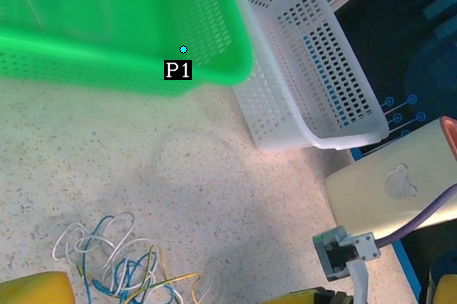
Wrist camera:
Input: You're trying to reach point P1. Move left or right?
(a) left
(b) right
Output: a
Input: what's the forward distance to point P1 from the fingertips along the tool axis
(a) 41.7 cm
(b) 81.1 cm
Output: a
